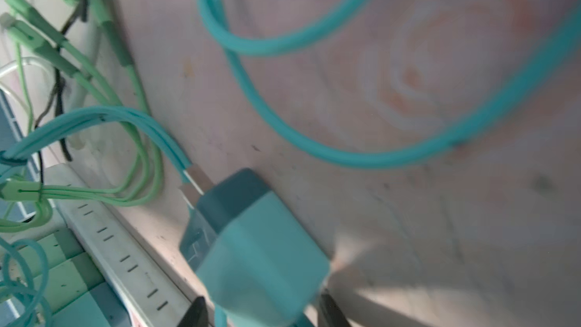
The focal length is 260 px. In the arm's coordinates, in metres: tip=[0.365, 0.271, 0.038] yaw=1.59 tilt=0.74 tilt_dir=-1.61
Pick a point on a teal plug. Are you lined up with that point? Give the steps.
Teal plug: at (255, 266)
Going straight down, the gripper lands at: (256, 309)
Error right in the image ≈ 0.002 m
Error up in the image ≈ 0.024 m
Image right, in the arm's axes = (cos(yaw), sin(yaw)) = (cos(1.59), sin(1.59)) = (-0.019, 1.000)
Image up, in the arm's axes = (-sin(yaw), cos(yaw)) = (-1.000, -0.019)
Move = error right · image right + error up · image up = 0.002 · (-0.019, 1.000) + 0.024 · (-1.000, -0.019) = (-0.024, 0.002) m
Target = tip + move = (0.365, 0.271) + (-0.024, 0.002) = (0.341, 0.273) m
Distance to move = √((-0.024)² + 0.002²) = 0.024 m
Lined up (within 0.02 m)? 0.024 ≥ 0.02, so no
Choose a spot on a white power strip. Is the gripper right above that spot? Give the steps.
White power strip: at (125, 258)
Going straight down, the gripper lands at: (256, 309)
Error right in the image ≈ -0.144 m
Error up in the image ≈ -0.072 m, ignoring height (the point only appears above the landing spot because of the viewpoint)
Image right, in the arm's axes = (cos(yaw), sin(yaw)) = (cos(1.59), sin(1.59)) = (-0.019, 1.000)
Image up, in the arm's axes = (-sin(yaw), cos(yaw)) = (-1.000, -0.019)
Move = error right · image right + error up · image up = -0.144 · (-0.019, 1.000) + (-0.072) · (-1.000, -0.019) = (0.075, -0.143) m
Target = tip + move = (0.365, 0.271) + (0.075, -0.143) = (0.440, 0.128) m
Distance to move = √(0.075² + (-0.143)²) = 0.161 m
Lined up (within 0.02 m)? 0.161 ≥ 0.02, so no
